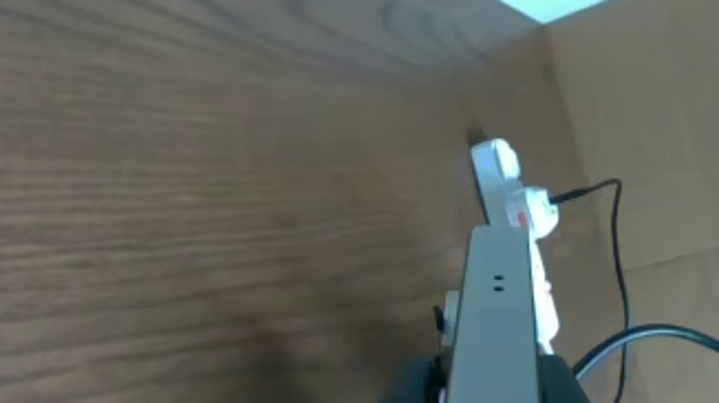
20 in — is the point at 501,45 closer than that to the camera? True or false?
False.

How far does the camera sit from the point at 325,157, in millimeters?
About 501 mm.

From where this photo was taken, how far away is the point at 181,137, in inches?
About 16 in.

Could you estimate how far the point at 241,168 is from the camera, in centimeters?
About 43 cm.

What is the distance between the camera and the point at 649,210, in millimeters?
About 1033 mm.

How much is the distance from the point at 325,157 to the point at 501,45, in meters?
About 0.48 m.

